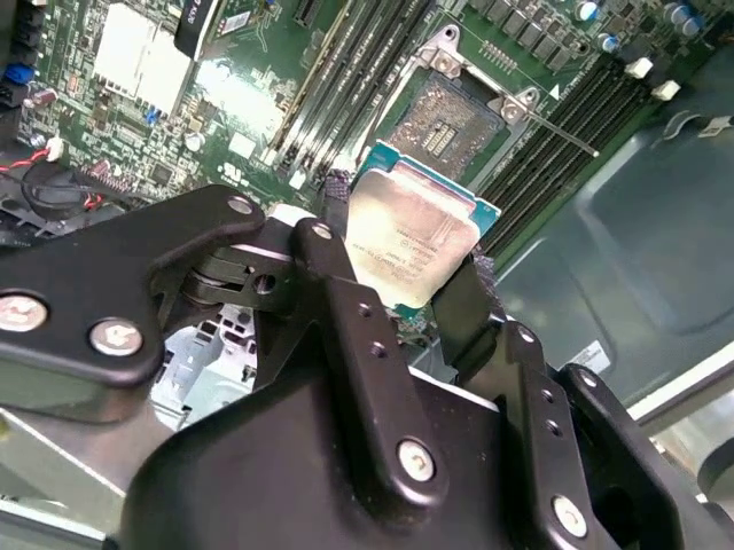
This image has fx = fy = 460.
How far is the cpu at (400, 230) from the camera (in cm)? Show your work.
Actual size ≈ 4.2 cm
Endpoints: (348, 199), (458, 266)
Apparent size = √((458 − 348)² + (266 − 199)²) = 129 px
Distance = focal length × actual size ÷ apparent size = 460 × 4.2 ÷ 129 = 15.0 cm
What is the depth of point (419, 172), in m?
0.138
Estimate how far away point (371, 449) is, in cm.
6.1
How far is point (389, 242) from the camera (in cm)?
14.5
